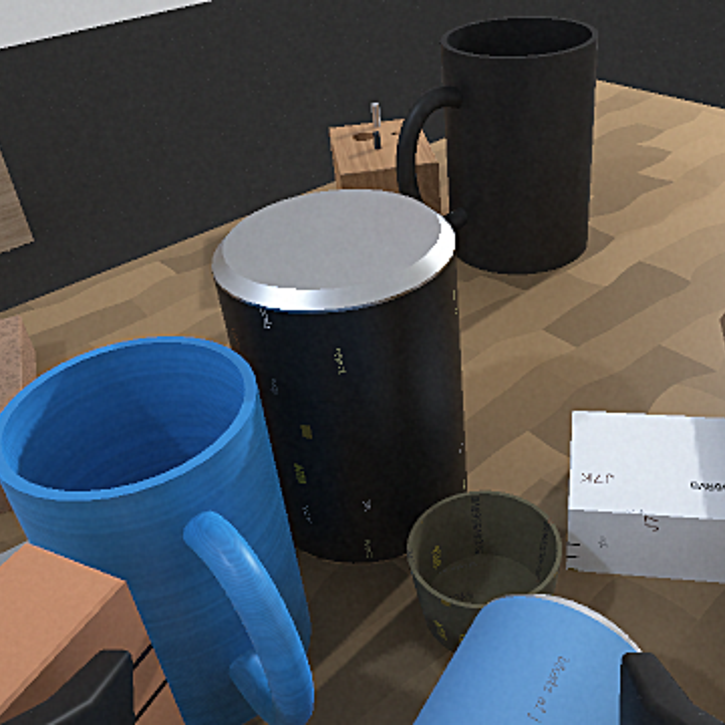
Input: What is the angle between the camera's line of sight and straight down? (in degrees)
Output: 55 deg
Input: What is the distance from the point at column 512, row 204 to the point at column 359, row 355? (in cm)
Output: 21 cm
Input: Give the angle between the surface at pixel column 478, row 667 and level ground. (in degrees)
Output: 31 deg
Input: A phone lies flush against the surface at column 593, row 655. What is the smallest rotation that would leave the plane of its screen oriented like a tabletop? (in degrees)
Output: 23 deg
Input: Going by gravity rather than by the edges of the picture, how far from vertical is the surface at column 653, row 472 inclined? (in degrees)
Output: 90 deg
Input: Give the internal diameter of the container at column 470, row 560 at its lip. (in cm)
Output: 4 cm
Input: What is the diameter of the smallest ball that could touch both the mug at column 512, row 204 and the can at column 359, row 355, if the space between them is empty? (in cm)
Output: 12 cm
